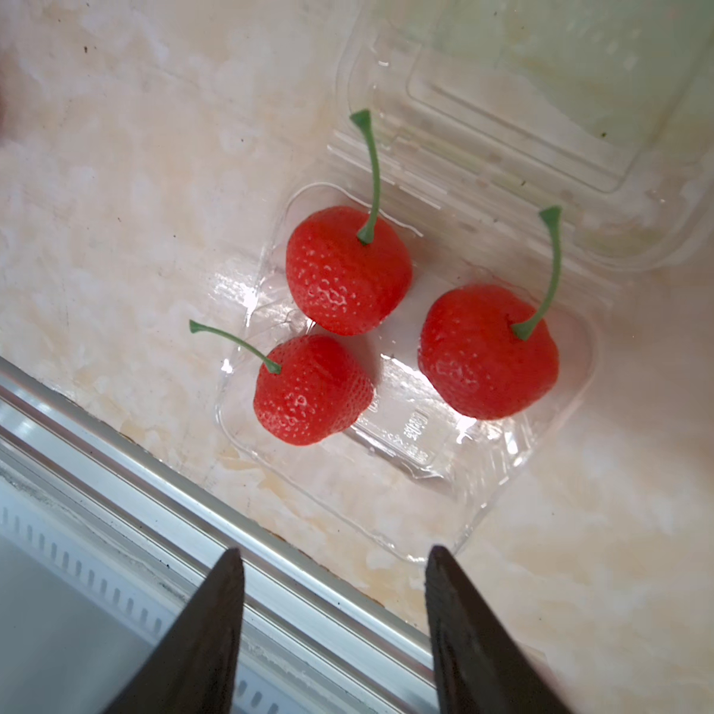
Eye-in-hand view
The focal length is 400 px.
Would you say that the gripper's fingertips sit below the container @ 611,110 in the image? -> Yes.
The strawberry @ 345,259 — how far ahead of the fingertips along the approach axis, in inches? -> Approximately 2 inches.
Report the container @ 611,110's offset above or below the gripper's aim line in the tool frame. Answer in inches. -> 4 inches up.
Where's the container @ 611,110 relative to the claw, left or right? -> Right.
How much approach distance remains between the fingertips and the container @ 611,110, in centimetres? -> Approximately 7 centimetres.
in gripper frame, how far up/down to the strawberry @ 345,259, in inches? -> 2 inches up.
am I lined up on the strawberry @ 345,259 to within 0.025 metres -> No.
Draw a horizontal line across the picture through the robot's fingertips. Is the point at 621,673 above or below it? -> Below.
